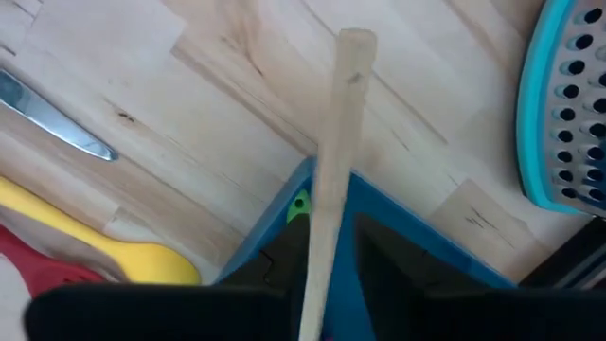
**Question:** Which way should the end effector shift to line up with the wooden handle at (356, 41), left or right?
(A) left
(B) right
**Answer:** B

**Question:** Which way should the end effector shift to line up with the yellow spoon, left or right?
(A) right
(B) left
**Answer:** B

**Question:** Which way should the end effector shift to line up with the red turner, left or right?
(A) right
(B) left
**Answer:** B

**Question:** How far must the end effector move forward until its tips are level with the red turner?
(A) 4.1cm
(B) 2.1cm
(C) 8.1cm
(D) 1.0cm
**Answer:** C

